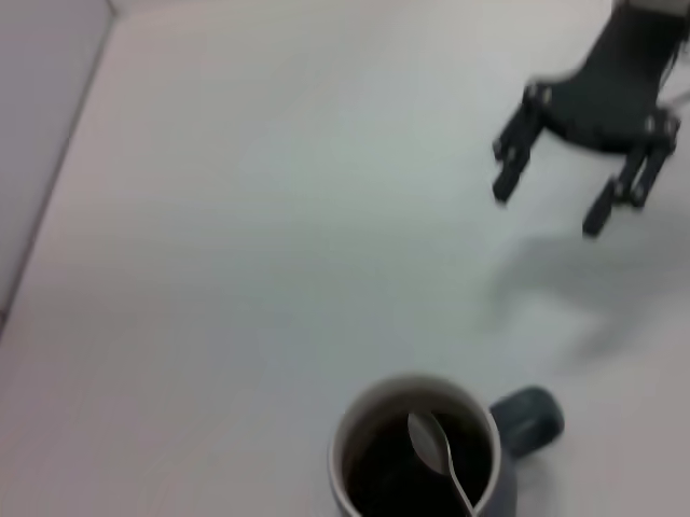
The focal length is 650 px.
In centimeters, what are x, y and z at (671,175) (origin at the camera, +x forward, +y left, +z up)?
(46.0, -23.1, 6.0)

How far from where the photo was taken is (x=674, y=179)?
0.46 meters

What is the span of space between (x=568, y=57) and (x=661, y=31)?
202 mm

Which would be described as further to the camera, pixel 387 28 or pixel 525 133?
pixel 387 28

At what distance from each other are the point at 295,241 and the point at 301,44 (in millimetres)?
242

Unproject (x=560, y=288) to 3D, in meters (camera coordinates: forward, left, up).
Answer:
(0.428, -0.144, -0.017)

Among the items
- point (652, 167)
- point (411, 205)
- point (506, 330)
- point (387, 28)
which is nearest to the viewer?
point (652, 167)

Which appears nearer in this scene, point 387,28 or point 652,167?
point 652,167

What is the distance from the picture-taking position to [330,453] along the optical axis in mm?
306

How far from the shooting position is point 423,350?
42.3 centimetres

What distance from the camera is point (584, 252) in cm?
43.9

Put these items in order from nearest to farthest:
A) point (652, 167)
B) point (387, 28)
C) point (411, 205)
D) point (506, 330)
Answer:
1. point (652, 167)
2. point (506, 330)
3. point (411, 205)
4. point (387, 28)

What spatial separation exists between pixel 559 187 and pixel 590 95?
128mm

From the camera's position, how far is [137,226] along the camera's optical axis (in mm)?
547

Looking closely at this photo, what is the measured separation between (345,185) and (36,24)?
0.32m

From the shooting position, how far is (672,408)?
369 mm

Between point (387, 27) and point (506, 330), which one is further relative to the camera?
point (387, 27)

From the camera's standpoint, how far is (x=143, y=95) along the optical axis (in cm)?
65.1

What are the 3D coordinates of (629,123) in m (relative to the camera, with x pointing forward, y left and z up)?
(0.341, -0.149, 0.071)

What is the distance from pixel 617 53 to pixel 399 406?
0.23 metres

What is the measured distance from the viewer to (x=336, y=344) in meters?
0.44

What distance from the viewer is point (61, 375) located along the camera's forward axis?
0.48 m

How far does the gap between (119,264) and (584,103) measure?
0.36 meters
